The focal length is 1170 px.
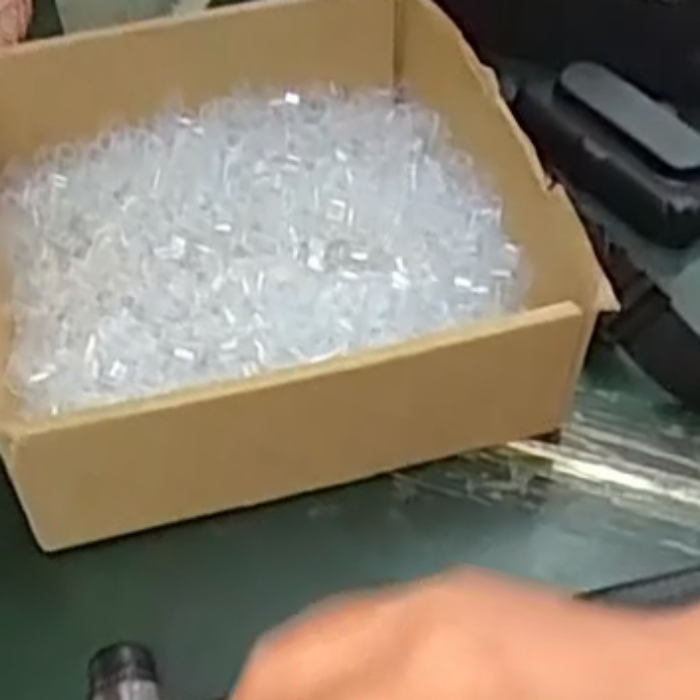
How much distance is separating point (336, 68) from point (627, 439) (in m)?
0.206

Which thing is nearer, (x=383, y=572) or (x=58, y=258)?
(x=383, y=572)

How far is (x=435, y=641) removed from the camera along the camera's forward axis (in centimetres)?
26.8

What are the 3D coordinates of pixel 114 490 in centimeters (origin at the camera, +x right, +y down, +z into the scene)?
(-7.8, 4.7, 38.3)

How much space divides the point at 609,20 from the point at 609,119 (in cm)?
5.4

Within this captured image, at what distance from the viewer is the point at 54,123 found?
49.5 centimetres

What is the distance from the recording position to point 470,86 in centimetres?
46.2

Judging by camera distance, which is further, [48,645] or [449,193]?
[449,193]

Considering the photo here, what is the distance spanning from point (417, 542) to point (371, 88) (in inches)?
8.31

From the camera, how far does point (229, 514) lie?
412 millimetres

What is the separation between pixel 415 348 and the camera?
372 millimetres

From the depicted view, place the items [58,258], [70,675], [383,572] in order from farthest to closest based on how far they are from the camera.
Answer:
[58,258]
[383,572]
[70,675]

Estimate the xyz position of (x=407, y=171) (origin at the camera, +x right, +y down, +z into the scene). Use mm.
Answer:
(23, -72, 483)

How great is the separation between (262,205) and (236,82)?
6.6 centimetres

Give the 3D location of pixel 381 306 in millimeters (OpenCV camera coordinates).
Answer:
(11, -16, 426)

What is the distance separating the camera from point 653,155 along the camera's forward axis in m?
0.489

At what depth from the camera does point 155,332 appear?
43.0 centimetres

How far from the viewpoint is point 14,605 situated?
395mm

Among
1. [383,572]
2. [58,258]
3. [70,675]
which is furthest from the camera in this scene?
[58,258]

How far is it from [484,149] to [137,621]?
219 millimetres

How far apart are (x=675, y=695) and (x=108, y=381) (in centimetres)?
22.6

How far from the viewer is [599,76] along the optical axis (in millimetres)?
519

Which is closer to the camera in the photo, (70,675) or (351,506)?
(70,675)
